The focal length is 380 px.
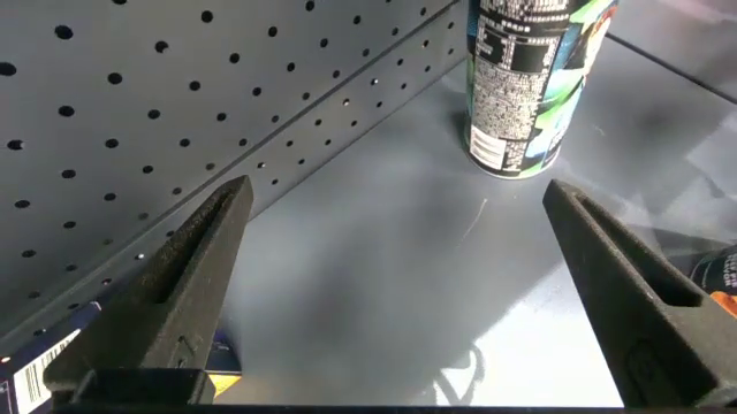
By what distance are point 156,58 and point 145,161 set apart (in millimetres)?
57

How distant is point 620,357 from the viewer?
8.6 centimetres

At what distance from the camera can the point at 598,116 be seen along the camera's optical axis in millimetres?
275

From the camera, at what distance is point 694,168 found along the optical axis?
248 millimetres

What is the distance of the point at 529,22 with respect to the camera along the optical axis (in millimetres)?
151

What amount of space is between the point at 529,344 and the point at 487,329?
24 mm

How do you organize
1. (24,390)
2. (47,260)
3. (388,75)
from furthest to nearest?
(388,75), (47,260), (24,390)

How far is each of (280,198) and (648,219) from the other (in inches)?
9.78

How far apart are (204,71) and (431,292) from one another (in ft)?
0.58

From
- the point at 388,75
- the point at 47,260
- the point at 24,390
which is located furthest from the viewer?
the point at 388,75

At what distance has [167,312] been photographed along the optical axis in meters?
0.07

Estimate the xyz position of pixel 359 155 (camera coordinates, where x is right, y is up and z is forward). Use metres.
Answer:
(-0.006, 0.044, 0.292)

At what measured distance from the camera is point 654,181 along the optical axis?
9.76 inches

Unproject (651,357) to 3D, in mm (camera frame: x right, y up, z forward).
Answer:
(57, -29, 77)

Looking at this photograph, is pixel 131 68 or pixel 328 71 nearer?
pixel 131 68

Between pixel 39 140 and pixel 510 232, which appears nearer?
pixel 39 140

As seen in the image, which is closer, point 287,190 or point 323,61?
point 323,61

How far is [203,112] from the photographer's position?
202 mm

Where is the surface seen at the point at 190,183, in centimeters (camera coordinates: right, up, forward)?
(-10.7, 1.8, 23.0)

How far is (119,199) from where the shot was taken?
208 mm

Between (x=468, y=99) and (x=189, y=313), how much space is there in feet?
0.63

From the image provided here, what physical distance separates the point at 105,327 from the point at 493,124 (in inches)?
7.88

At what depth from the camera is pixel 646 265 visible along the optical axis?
3.41 inches
